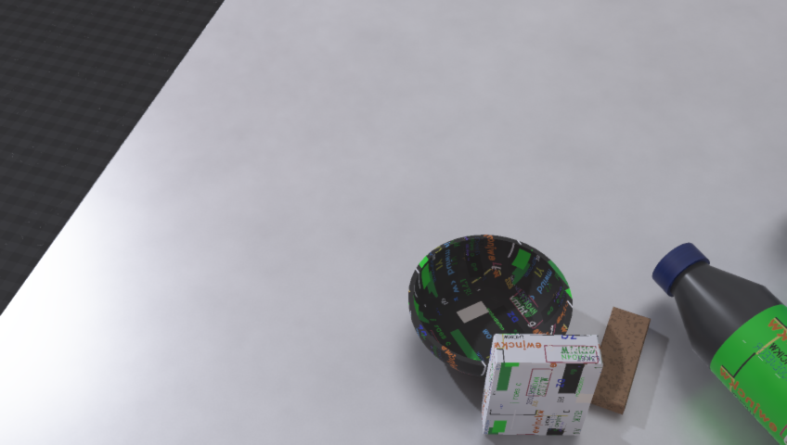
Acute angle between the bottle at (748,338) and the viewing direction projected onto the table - 31°
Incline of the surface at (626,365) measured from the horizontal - 0°
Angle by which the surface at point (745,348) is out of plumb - 44°
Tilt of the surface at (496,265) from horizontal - 57°
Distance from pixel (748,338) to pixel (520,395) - 122 mm
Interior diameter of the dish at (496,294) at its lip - 84 mm
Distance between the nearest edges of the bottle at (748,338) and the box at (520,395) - 68 mm
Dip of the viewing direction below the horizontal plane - 49°
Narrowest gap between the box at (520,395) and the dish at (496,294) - 5 mm
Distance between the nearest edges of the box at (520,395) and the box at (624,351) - 5 mm
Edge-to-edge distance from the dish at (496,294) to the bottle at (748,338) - 52 mm
